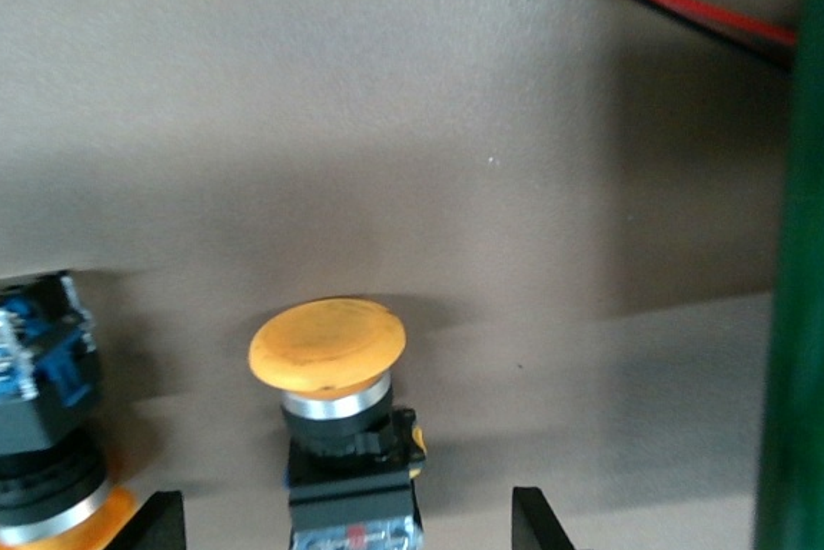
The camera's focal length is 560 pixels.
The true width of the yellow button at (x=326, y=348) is 3.8 cm.
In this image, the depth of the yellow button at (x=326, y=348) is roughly 13.2 cm.
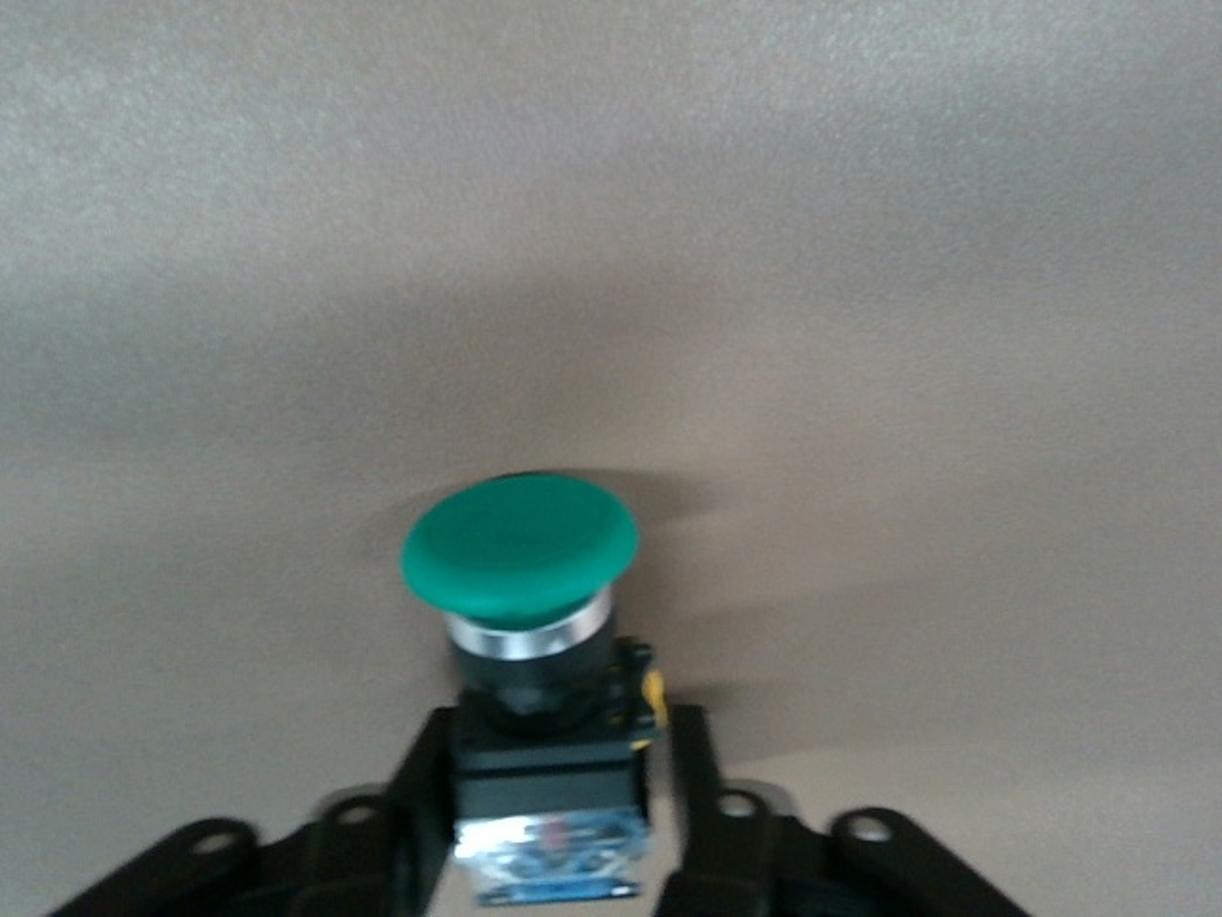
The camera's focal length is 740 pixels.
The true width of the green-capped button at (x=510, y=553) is 3.6 cm.
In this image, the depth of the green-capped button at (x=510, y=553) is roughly 11.4 cm.
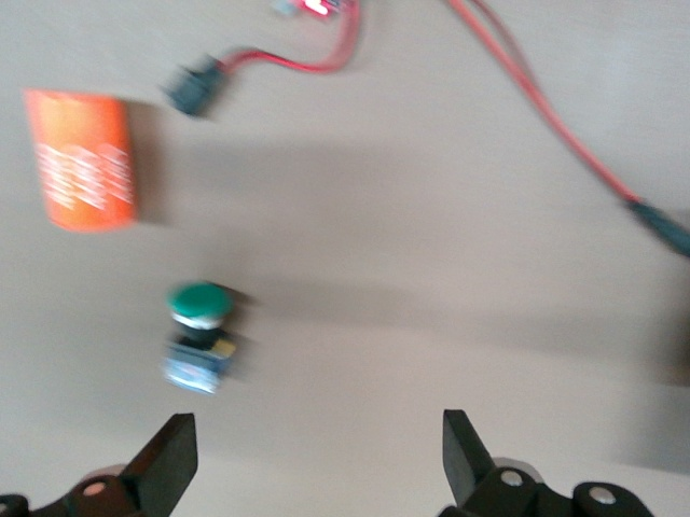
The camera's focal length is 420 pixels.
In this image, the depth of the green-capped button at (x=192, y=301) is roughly 28.7 cm.
